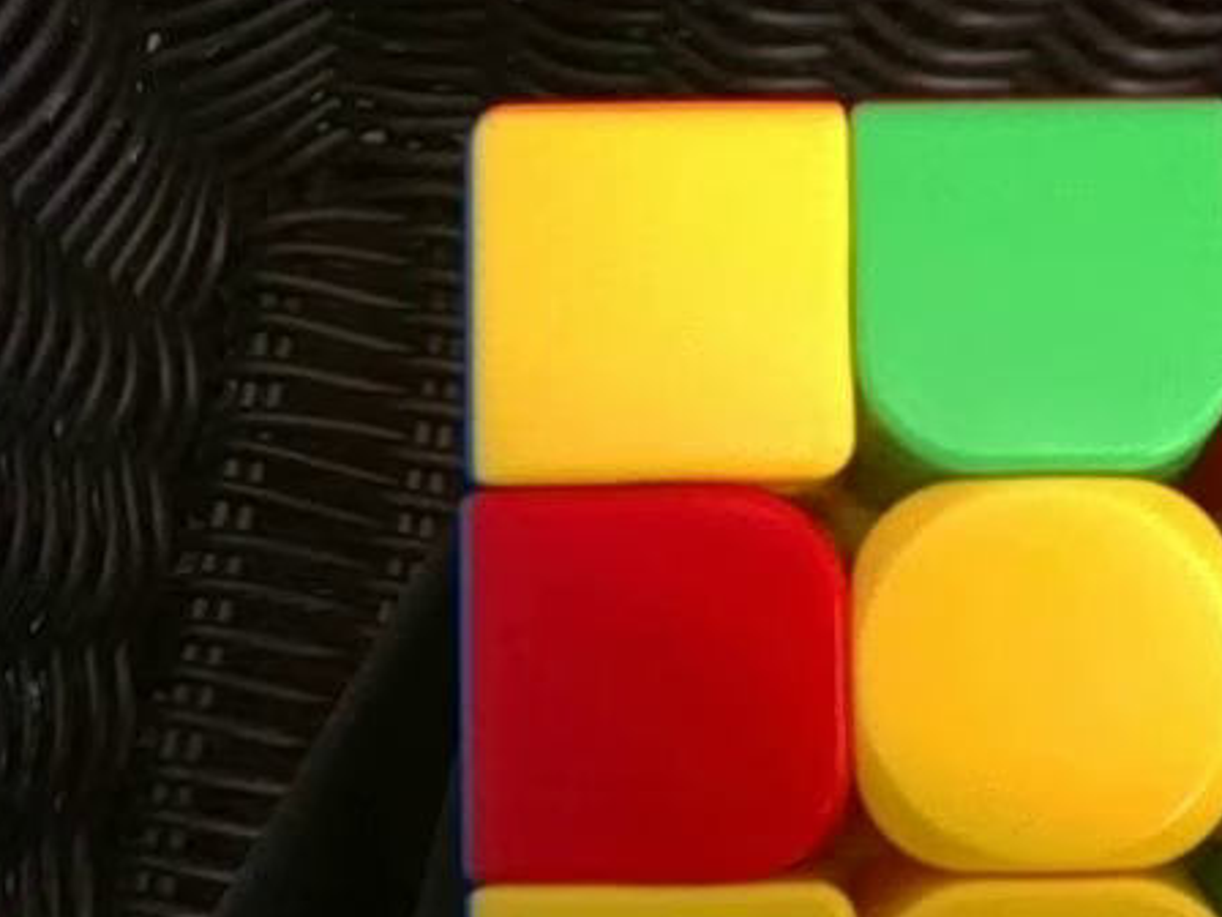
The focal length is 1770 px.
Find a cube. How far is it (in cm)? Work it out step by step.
Location: (1048, 686)
Opposite edges: (1050, 478), (1050, 871)
Apparent size = 871 - 478 = 393 px
Actual size ≈ 1.8 cm
Depth = focal length × actual size / apparent size = 1770 × 1.8 / 393 = 8.1 cm
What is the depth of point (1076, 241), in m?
0.082
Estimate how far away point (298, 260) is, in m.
0.225
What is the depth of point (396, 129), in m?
0.221
